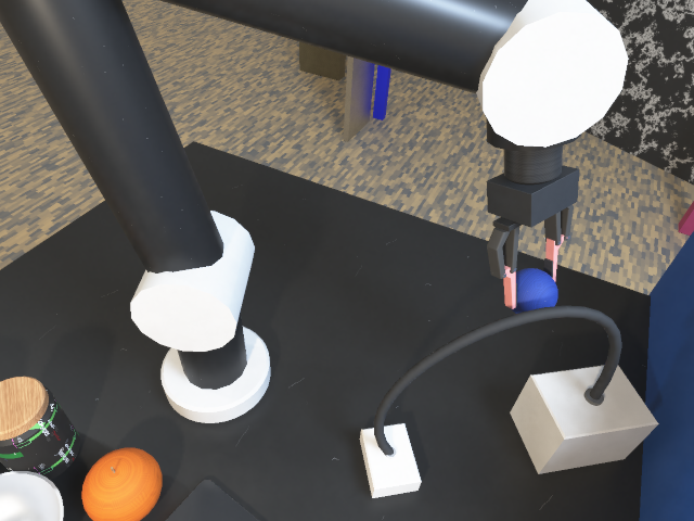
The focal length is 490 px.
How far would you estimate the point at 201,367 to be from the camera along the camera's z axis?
1.976 ft

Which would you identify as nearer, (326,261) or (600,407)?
(600,407)

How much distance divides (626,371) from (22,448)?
2.587 ft

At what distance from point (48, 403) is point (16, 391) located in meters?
0.034

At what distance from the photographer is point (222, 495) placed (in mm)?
567

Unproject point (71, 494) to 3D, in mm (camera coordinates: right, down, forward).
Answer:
(-317, 269, 567)

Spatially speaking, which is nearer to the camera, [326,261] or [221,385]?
[221,385]

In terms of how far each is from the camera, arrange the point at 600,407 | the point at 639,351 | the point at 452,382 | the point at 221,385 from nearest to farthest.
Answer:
1. the point at 600,407
2. the point at 221,385
3. the point at 452,382
4. the point at 639,351

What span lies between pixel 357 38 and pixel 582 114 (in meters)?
0.194

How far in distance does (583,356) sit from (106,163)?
2.281 ft

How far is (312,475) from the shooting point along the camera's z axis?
0.597 metres

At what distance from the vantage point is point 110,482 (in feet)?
1.668

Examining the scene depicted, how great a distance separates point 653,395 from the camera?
68.0cm

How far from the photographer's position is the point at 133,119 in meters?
0.392

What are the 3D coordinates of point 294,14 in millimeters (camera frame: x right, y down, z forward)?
(-37, -174, 349)

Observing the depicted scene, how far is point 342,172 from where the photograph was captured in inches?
104.37

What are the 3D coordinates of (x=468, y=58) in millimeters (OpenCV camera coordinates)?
(95, -157, 382)

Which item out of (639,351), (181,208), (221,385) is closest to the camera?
(181,208)

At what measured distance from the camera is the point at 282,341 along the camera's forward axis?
741 mm

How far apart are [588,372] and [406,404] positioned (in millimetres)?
235

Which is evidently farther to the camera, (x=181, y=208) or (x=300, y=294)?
(x=300, y=294)

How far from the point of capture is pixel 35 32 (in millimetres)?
335

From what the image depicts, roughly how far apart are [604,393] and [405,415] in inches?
9.73
